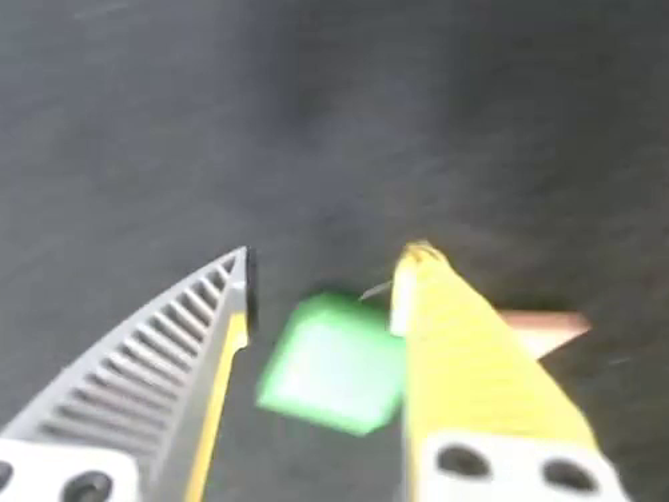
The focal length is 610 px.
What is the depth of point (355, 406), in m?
0.17
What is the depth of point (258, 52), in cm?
13.3
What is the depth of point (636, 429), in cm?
19.3
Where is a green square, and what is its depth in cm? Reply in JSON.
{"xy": [333, 366], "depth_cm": 16.3}
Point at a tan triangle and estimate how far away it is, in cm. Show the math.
Location: (550, 329)
Opposite edges: (544, 356), (545, 312)
Apparent size = √((545 - 544)² + (356 - 312)²) = 44 px
Actual size ≈ 1.2 cm
Depth = focal length × actual size / apparent size = 610 × 1.2 / 44 = 16.6 cm
